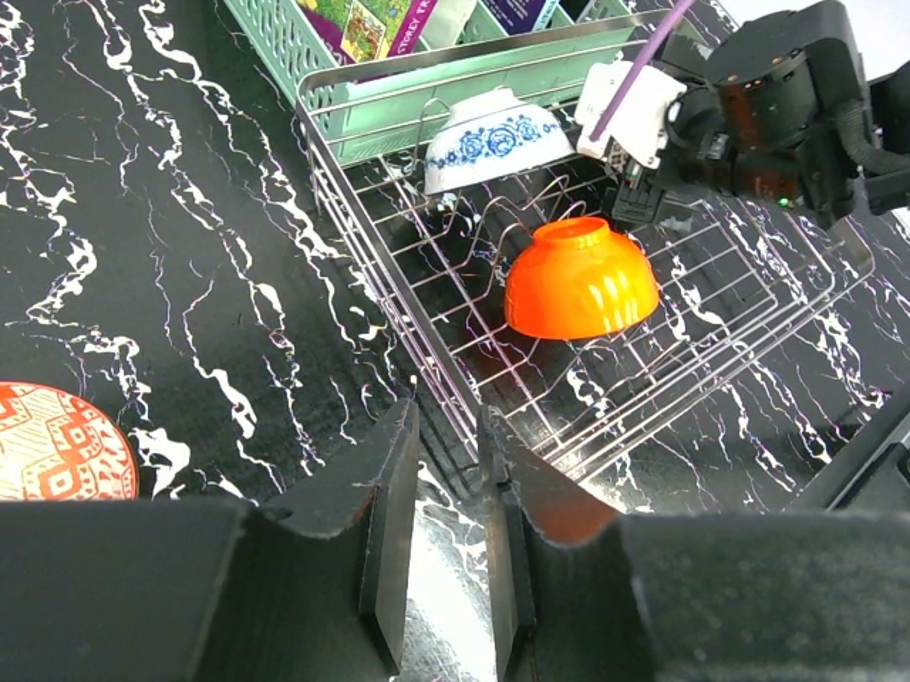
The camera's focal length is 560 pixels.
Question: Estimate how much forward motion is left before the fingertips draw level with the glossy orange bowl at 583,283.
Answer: approximately 19.0cm

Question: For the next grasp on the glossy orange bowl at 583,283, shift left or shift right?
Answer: right

